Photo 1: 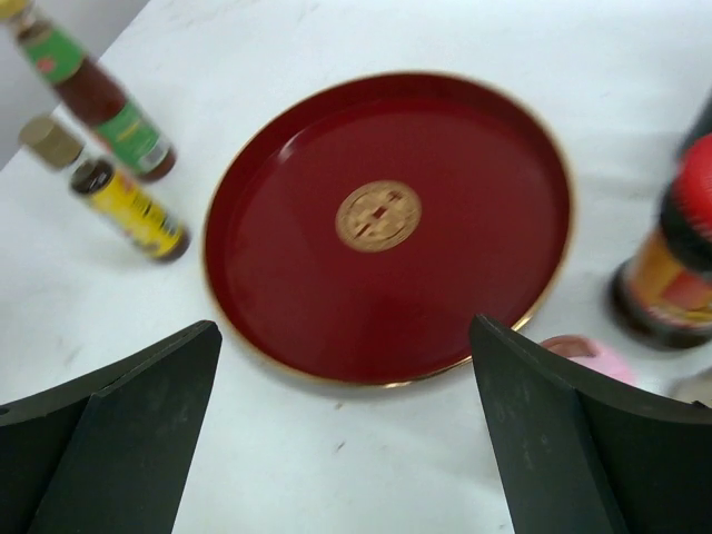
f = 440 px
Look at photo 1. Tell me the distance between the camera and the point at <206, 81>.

53.2 cm

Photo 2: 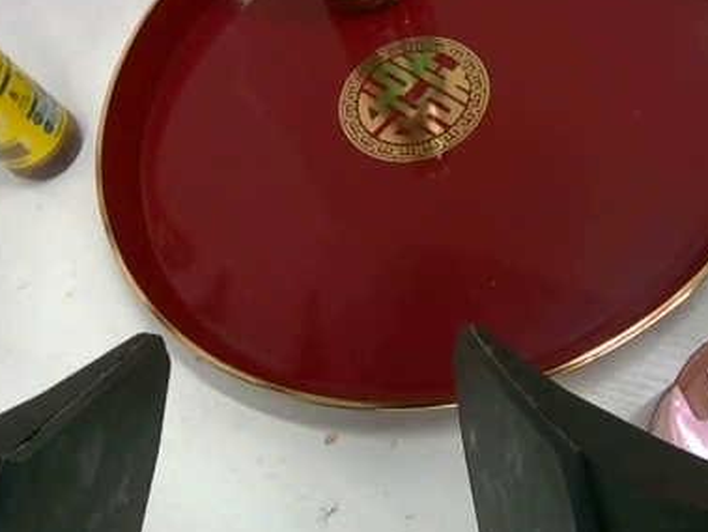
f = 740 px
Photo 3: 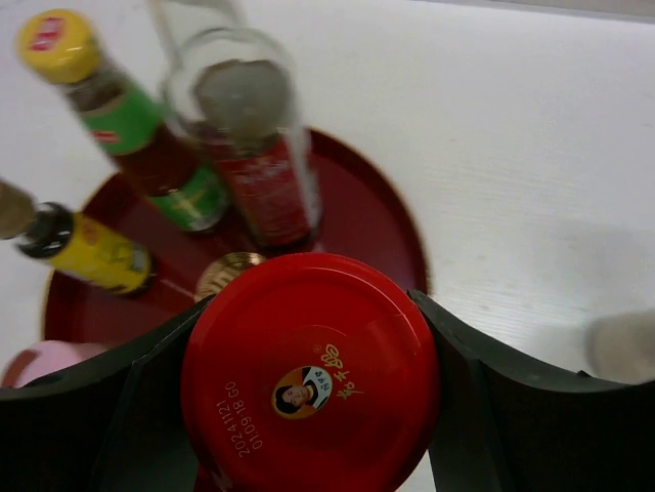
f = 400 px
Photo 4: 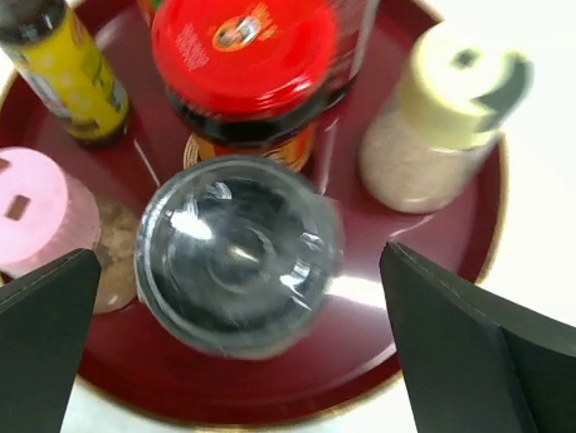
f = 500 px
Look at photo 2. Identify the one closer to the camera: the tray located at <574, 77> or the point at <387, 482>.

the point at <387, 482>

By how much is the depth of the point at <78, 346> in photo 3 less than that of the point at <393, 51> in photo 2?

12.2 cm

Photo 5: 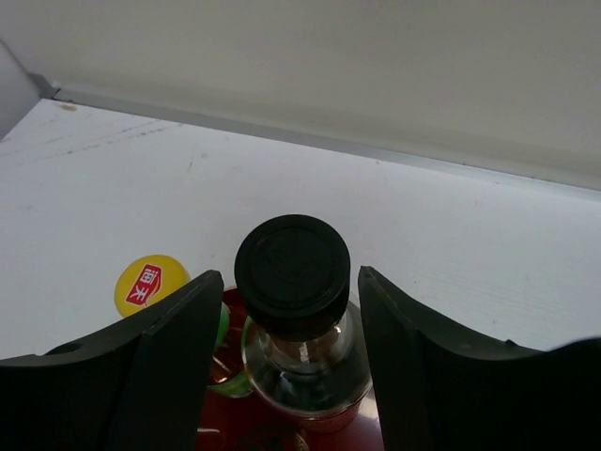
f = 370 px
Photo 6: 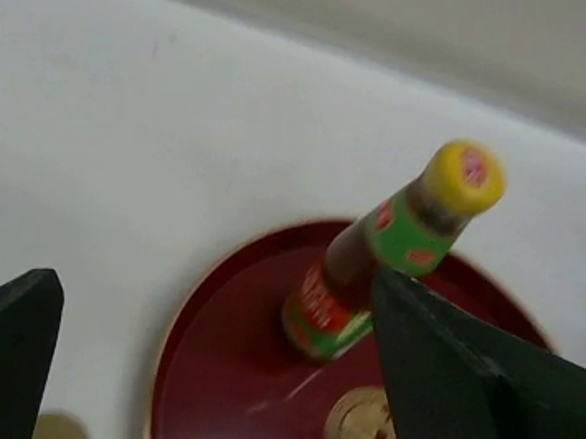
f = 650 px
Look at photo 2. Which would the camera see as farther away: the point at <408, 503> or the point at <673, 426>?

the point at <408, 503>

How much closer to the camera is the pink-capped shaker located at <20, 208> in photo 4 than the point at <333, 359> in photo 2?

11.3 cm

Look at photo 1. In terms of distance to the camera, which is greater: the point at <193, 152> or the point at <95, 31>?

the point at <95, 31>

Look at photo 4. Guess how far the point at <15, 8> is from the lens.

19.6 cm

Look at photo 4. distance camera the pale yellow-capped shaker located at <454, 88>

20.0 cm

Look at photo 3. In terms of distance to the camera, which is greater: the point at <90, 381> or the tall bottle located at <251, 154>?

the tall bottle located at <251, 154>

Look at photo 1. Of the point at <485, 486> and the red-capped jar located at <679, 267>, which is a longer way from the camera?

the point at <485, 486>

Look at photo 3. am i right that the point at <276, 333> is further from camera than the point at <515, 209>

no

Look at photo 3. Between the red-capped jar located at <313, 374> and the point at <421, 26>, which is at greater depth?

the point at <421, 26>

